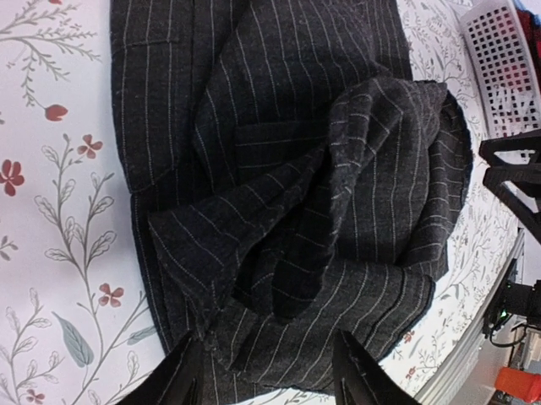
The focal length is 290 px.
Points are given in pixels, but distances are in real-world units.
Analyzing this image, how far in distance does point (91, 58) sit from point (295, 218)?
0.131 metres

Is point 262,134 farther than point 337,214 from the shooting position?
Yes

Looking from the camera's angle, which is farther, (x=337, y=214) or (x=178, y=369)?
(x=337, y=214)

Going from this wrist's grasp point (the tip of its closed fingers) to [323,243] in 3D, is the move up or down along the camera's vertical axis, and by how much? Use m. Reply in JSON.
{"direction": "up", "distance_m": 0.035}

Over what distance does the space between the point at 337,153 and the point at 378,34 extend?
0.547ft

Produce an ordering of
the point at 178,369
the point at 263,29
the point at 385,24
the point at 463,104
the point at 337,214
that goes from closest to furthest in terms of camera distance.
the point at 178,369, the point at 337,214, the point at 263,29, the point at 385,24, the point at 463,104

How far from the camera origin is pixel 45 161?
0.110 metres

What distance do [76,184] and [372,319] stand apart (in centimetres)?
16.3

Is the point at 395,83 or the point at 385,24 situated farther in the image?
the point at 385,24

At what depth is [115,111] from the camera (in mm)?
118

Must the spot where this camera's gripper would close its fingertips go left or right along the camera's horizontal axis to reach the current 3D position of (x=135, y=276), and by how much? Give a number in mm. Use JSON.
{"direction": "left", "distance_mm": 68}

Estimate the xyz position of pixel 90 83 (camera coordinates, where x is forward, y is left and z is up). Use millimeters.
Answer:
(120, 90, 59)

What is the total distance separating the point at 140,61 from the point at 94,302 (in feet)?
0.403

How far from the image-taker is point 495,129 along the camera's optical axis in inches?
13.30

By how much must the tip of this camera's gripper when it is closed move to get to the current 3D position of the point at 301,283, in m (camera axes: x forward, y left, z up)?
(0.010, -0.012, 0.020)

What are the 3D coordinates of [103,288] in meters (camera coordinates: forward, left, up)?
(0.125, 0.083, -0.046)

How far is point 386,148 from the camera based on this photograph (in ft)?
0.462

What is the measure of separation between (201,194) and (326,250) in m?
0.068

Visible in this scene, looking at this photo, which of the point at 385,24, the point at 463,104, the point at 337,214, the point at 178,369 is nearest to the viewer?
the point at 178,369

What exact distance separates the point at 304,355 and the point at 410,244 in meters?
0.084

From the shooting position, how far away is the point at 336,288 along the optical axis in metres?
0.129

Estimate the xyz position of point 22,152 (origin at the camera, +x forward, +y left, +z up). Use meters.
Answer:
(0.104, 0.120, 0.023)

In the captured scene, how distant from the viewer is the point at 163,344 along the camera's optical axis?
0.442ft

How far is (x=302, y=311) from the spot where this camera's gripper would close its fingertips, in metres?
0.017

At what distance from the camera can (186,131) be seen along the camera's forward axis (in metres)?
0.134

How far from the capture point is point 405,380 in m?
0.260

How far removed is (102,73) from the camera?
12.2 centimetres
